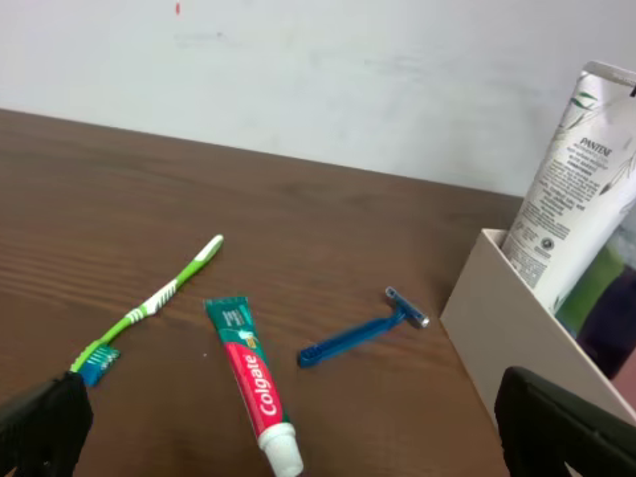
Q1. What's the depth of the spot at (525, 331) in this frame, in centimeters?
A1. 26.3 centimeters.

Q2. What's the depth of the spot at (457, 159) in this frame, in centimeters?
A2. 60.5 centimeters.

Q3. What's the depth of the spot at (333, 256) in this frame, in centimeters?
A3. 42.7 centimeters.

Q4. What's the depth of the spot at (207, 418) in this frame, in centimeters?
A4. 25.6 centimeters.

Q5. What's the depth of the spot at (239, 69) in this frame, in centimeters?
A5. 54.4 centimeters.

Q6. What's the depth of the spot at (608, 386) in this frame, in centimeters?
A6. 20.4 centimeters.

